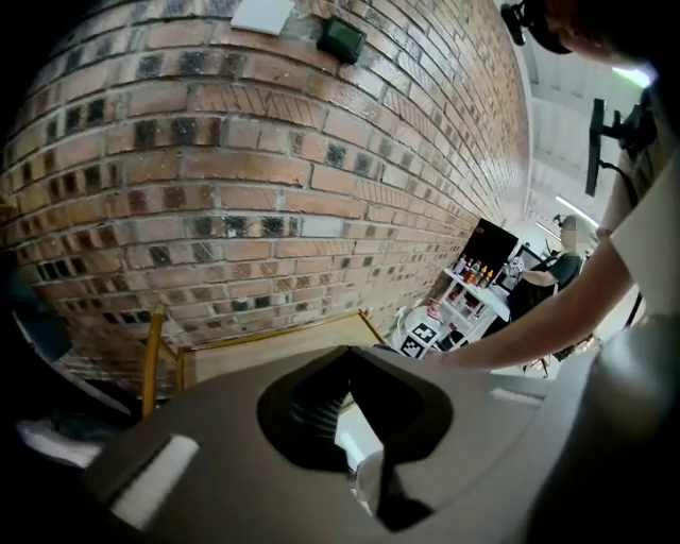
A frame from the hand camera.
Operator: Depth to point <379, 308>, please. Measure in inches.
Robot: 37.0
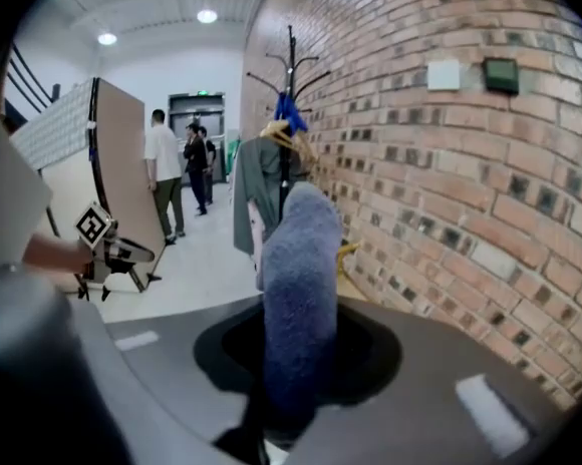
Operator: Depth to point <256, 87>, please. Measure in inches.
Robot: 73.5
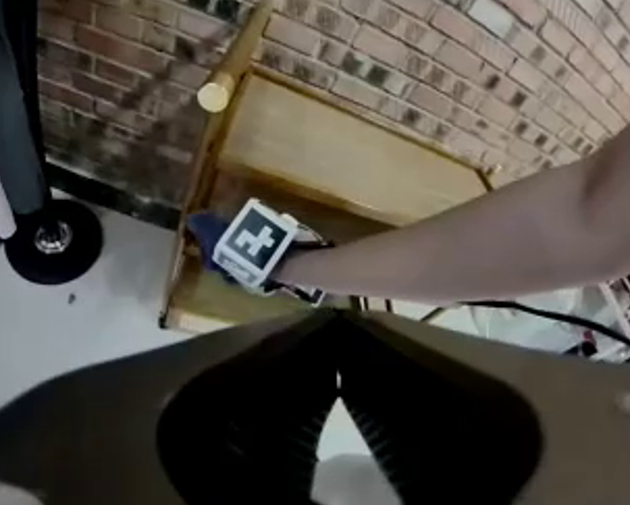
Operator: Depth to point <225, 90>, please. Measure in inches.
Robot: 10.0
